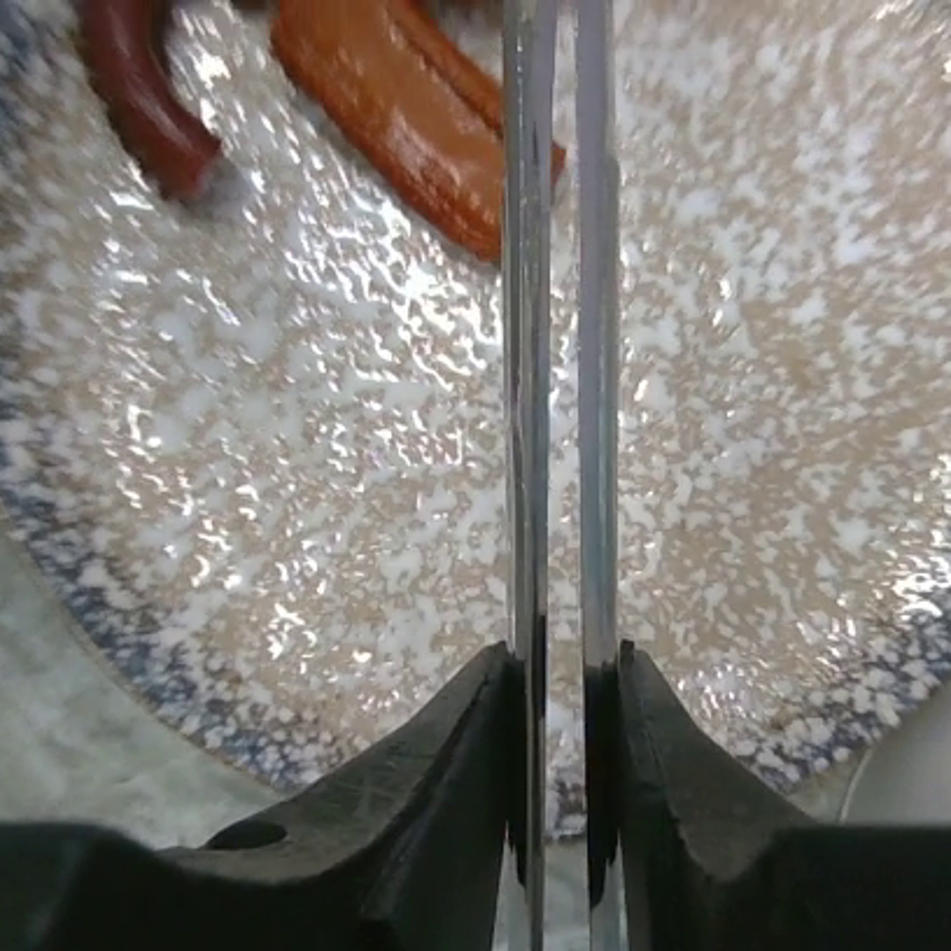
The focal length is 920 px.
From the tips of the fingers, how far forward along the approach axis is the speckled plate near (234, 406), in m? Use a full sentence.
Along where the gripper points, the separation between its tips and the speckled plate near (234, 406) is 0.083 m.
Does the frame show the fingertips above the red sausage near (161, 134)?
No.
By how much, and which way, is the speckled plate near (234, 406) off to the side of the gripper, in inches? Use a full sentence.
The lateral offset of the speckled plate near (234, 406) from the gripper fingertips is 3.2 in to the left.
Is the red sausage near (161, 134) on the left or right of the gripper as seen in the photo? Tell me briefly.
The red sausage near (161, 134) lies to the gripper's left.
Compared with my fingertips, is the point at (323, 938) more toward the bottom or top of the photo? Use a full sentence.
The point at (323, 938) is closer to the bottom edge than the fingertips.
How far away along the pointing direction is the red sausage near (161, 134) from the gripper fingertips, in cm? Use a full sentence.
Counting only the direction the gripper points, the red sausage near (161, 134) is ahead of the jaw tips by 11.2 cm.
